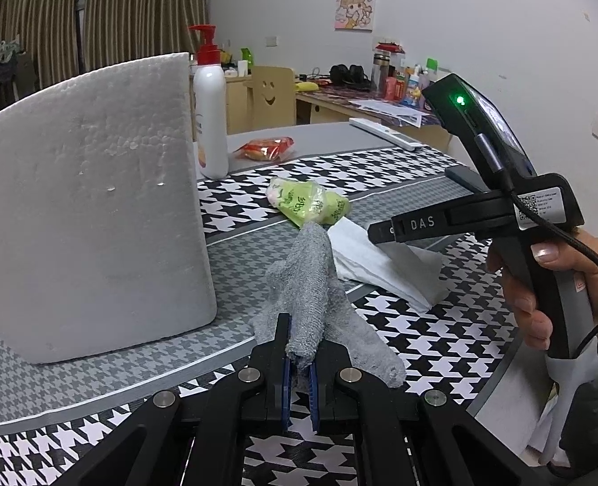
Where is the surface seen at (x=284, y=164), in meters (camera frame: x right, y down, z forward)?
(-0.020, -0.112, 0.383)

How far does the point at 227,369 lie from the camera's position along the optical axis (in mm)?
151

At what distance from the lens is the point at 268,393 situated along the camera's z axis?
70 mm

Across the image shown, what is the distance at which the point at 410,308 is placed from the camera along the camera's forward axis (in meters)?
0.198

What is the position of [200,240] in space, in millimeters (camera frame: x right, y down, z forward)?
(-49, -1, 131)

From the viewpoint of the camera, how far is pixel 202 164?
32.6 cm

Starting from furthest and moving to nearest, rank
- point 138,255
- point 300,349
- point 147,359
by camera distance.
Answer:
1. point 147,359
2. point 138,255
3. point 300,349

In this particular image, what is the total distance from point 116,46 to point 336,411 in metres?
3.876

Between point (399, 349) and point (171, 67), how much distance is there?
0.200 m

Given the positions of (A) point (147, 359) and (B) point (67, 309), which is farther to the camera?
(A) point (147, 359)

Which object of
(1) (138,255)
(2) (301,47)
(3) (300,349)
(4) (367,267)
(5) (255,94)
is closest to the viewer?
(3) (300,349)

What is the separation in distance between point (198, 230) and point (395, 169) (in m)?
0.368

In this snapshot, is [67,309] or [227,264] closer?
[67,309]

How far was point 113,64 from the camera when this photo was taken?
223.7 cm

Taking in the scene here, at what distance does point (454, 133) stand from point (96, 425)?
0.914 ft

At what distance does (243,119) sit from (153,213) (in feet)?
5.938

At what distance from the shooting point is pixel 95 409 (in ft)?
0.366

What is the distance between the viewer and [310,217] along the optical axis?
25.4cm

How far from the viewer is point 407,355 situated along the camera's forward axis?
16.6 centimetres

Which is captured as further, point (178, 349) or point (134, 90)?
point (178, 349)

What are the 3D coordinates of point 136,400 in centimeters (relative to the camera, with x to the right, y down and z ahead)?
(-9.8, 9.4, 12.4)

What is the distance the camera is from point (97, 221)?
9.5cm

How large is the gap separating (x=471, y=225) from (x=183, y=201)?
0.142 m
